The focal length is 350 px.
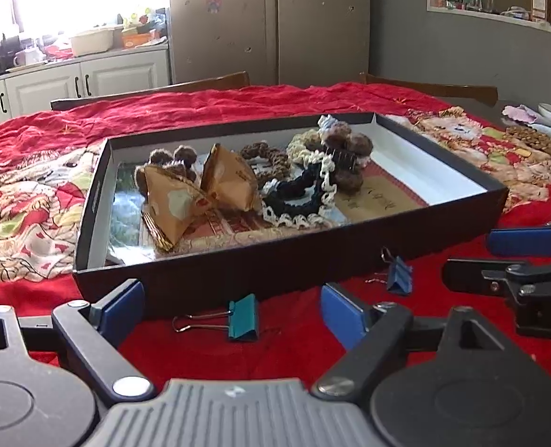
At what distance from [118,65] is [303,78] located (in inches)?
35.81

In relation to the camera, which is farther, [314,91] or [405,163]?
[314,91]

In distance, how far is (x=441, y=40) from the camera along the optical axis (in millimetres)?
1121

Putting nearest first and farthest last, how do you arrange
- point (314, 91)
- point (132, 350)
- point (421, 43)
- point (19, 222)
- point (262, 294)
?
point (132, 350), point (262, 294), point (19, 222), point (314, 91), point (421, 43)

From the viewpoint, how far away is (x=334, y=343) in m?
0.18

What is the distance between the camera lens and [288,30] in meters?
1.32

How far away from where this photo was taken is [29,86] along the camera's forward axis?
1362mm

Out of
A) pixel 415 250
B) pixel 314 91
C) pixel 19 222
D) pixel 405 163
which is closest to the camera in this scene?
pixel 415 250

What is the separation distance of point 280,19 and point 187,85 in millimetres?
803

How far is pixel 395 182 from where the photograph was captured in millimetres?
321

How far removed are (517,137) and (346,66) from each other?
1129 millimetres

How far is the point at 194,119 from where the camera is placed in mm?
483

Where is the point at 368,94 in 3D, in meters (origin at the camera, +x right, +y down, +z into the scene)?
(0.189, -0.251, 0.645)

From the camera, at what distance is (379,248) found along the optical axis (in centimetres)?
21.3

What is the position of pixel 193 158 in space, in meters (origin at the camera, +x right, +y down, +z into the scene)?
(-0.072, -0.057, 0.300)

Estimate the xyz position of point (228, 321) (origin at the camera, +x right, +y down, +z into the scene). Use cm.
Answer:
(-2.5, 5.4, 18.8)

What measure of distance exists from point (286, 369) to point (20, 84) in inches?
75.23

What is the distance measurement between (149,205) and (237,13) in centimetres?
129.5

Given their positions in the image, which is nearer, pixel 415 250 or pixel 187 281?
pixel 187 281

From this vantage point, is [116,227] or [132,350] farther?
[116,227]

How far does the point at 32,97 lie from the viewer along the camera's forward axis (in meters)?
1.40

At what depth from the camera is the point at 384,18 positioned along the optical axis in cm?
138.3

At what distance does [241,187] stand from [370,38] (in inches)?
64.18
